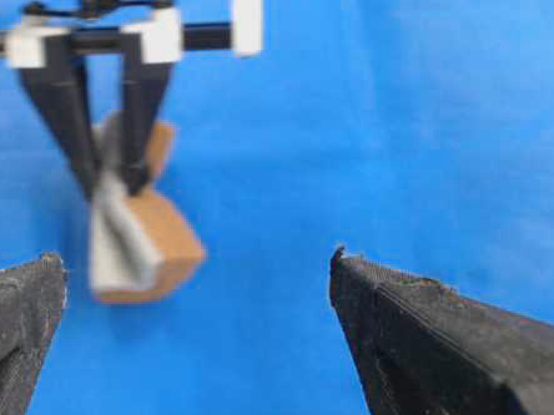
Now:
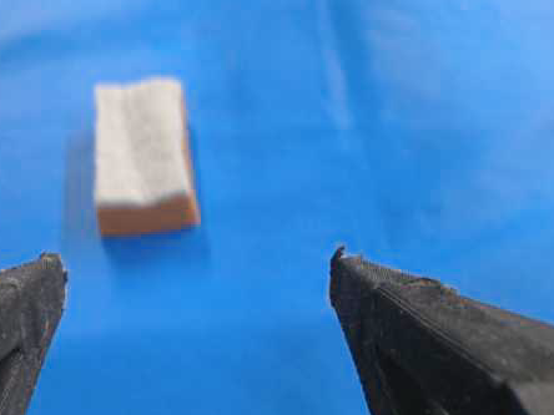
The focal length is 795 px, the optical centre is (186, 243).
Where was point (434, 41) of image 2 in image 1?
[484, 20]
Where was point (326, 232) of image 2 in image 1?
hidden
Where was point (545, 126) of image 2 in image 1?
out of view
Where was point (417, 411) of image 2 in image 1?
on the gripper
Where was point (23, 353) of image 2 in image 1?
on the gripper
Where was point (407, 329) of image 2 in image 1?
on the gripper
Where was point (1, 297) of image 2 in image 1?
on the gripper
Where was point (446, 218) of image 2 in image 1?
[498, 288]
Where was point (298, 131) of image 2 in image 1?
[322, 158]
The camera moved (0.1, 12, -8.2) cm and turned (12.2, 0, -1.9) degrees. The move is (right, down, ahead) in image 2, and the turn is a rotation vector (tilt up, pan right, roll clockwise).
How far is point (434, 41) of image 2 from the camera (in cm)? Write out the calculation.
Match in image 1: (484, 20)
Lens distortion: small
Without the rotation = (484, 20) rotated by (-12.2, 0, 1.9) degrees = (478, 204)
Disparity in y = 204 − 41 = 163 px
Pixels from centre = 204 − 243 = -39 px
Depth = (focal length × move down − pixels from centre × move ahead) / disparity = (795 × 12 − (-39) × (-8.2)) / 163 = (9540 − 319.8) / 163 = 9220.2 / 163 = 56.6 cm
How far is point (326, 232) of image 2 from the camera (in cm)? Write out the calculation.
Match in image 1: hidden, so can't triangulate
Depth ≈ 44.8 cm
